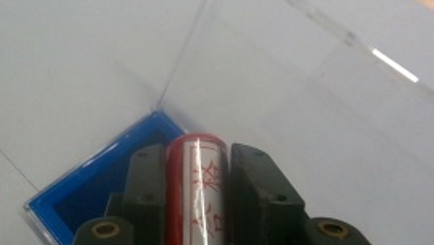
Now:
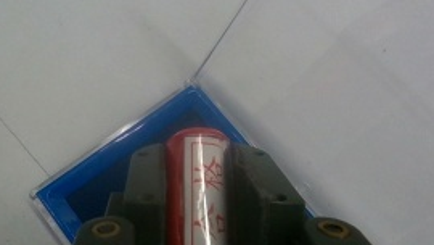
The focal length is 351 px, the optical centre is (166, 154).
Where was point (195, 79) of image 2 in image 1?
[159, 105]
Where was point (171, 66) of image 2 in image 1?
[142, 99]
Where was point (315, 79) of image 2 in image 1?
[265, 101]
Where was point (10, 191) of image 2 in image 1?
[7, 207]
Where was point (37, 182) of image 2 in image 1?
[29, 197]
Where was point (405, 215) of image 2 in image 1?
[352, 208]
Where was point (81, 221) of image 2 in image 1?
[70, 227]
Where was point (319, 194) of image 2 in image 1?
hidden
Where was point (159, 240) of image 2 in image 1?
on the gripper
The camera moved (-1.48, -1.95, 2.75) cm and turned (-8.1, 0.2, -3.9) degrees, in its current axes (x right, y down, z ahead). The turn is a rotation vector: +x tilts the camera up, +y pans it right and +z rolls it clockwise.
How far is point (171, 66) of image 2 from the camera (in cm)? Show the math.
In image 1: (142, 99)
Lens distortion: small
With the camera's turn undone = (142, 99) rotated by (8.1, -0.2, 3.9) degrees = (146, 45)
Parallax in x = 146 - 171 = -25 px
Pixels from centre = 146 - 166 = -20 px
Depth = (focal length · move right - pixels from centre · move ahead) / parallax = (351 · (-1.48) - (-20) · 2.75) / (-25) = (-519.48 - (-55)) / (-25) = -464.48 / (-25) = 18.6 cm
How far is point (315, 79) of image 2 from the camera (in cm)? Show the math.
In image 1: (265, 101)
Lens distortion: small
With the camera's turn undone = (265, 101) rotated by (8.1, -0.2, 3.9) degrees = (272, 56)
Parallax in x = 272 - 315 = -43 px
Pixels from centre = 272 - 166 = 106 px
Depth = (focal length · move right - pixels from centre · move ahead) / parallax = (351 · (-1.48) - 106 · 2.75) / (-43) = (-519.48 - 291.5) / (-43) = -810.98 / (-43) = 18.9 cm
